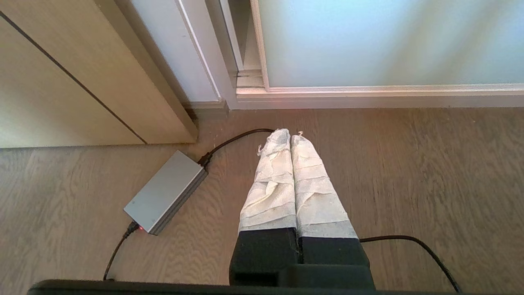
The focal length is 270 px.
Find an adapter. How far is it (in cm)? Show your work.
Location: (159, 200)
Opposite edges: (138, 223), (193, 161)
Span in the image = √((193 − 138)² + (223 − 161)²) = 83 px
Real span ≈ 20.4 cm
Depth = focal length × real span ÷ span in the image = 270 × 20.4 ÷ 83 = 66.4 cm
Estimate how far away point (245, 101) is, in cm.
82.8
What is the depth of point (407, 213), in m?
0.684
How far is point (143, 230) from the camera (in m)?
0.712
